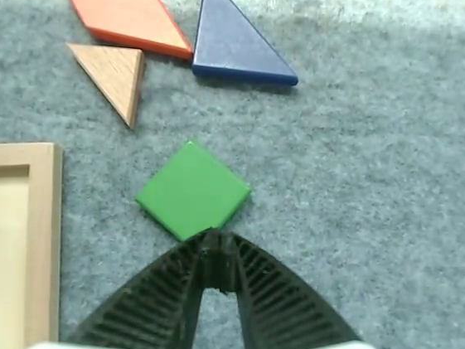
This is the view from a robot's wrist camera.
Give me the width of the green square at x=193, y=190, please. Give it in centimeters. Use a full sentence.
The span of the green square at x=193, y=190 from edge to edge is 3.6 centimeters.
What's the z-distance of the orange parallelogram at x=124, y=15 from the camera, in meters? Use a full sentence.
The camera is separated from the orange parallelogram at x=124, y=15 by 0.170 meters.
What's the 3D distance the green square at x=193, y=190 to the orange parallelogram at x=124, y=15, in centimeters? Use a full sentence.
The green square at x=193, y=190 and the orange parallelogram at x=124, y=15 sit about 8.6 centimeters from each other.
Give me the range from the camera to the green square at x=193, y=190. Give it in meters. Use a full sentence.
Measured from the camera, the green square at x=193, y=190 is 0.157 meters away.
